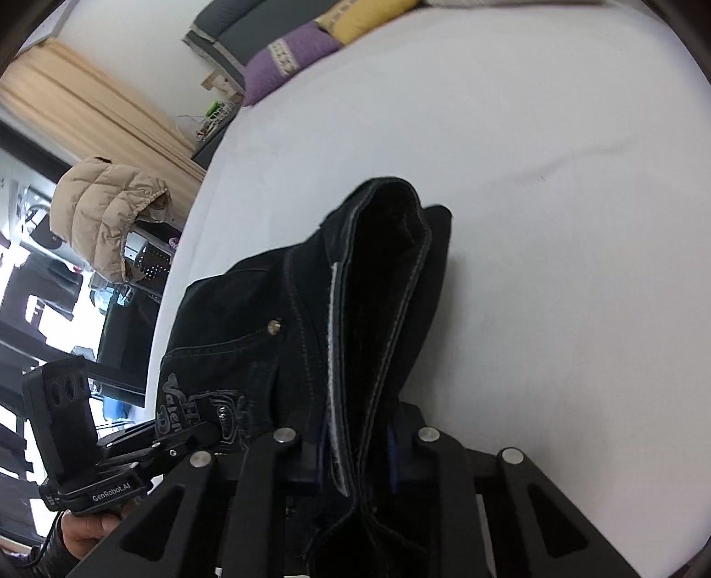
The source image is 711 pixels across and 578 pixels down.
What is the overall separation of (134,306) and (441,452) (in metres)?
1.721

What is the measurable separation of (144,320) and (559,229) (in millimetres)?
1778

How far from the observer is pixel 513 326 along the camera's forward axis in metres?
0.147

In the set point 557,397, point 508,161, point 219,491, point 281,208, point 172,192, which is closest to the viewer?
point 219,491

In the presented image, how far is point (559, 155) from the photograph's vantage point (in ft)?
0.547

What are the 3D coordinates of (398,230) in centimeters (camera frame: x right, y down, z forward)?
(2.3, -3.2, 15.1)

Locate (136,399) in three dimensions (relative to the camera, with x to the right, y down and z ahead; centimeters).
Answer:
(-113.1, 55.2, 104.3)

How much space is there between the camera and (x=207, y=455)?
0.207ft

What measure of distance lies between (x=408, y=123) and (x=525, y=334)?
0.847ft

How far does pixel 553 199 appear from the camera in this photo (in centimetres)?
16.0

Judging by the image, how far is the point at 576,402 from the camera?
0.108 metres

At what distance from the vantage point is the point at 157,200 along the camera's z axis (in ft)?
3.322

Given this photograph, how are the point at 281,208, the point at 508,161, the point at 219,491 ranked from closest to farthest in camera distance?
1. the point at 219,491
2. the point at 508,161
3. the point at 281,208

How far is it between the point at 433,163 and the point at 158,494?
28.0 cm

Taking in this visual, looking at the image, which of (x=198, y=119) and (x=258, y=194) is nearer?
(x=258, y=194)

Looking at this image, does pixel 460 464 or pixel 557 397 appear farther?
pixel 557 397

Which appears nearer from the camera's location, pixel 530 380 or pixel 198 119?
pixel 530 380

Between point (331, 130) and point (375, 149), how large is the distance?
11.9 cm

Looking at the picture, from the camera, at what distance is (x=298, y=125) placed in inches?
17.30

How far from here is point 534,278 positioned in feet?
0.495

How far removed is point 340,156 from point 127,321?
4.931 feet

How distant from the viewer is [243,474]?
57mm

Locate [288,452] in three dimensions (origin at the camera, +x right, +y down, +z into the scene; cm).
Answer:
(-1.9, 4.8, 7.1)
